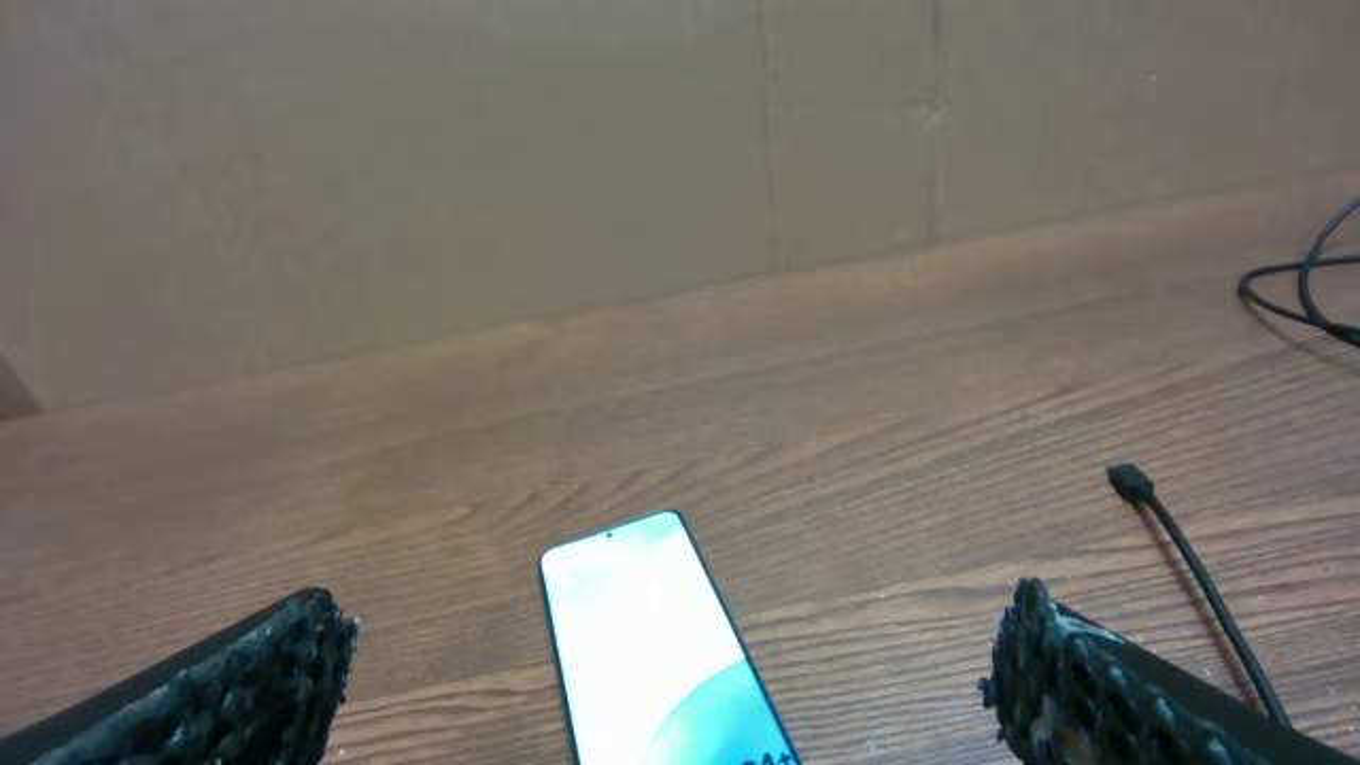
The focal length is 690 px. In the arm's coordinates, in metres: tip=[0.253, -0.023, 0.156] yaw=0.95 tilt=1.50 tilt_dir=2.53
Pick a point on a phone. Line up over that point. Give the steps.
Phone: pixel (664, 689)
Spot straight below the gripper: below the image
Error right in the image ≈ -0.028 m
Error up in the image ≈ 0.108 m
Image right, in the arm's axes = (cos(yaw), sin(yaw)) = (cos(0.95), sin(0.95)) = (0.582, 0.813)
Image up, in the arm's axes = (-sin(yaw), cos(yaw)) = (-0.813, 0.582)
Move = error right × image right + error up × image up = -0.028 × (0.582, 0.813) + 0.108 × (-0.813, 0.582) = (-0.104, 0.040) m
Goal = tip + move = (0.253, -0.023) + (-0.104, 0.040) = (0.149, 0.017) m
Length of the move = √((-0.104)² + 0.040²) = 0.111 m
Already lined up (within 0.02 m)? 0.111 ≥ 0.02, so no
